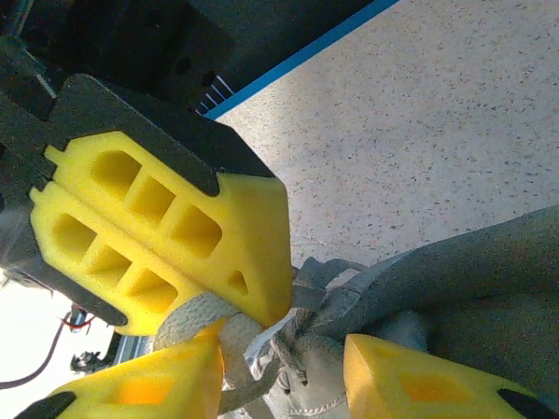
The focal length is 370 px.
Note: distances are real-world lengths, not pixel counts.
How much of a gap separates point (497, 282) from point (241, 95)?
0.509 m

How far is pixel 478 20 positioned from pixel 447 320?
291 mm

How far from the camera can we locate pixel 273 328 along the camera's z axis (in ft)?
0.300

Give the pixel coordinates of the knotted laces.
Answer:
(304, 335)

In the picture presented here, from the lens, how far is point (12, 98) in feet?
0.272

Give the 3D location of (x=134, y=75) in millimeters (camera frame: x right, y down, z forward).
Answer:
(-45, -42, 114)

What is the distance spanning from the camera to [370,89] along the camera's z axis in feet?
1.205

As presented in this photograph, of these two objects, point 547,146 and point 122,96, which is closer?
point 122,96

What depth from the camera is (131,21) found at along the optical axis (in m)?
0.103

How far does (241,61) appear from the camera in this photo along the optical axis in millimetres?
560

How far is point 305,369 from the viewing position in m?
0.115

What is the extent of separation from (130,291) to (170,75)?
0.237ft

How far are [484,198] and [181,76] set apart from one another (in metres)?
0.198

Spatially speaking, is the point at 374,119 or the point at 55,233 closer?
the point at 55,233

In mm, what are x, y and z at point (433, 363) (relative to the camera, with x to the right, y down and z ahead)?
(31, 31, 72)

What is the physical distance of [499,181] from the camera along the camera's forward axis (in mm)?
230

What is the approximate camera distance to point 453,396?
6.5 cm

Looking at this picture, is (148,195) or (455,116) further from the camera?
(455,116)
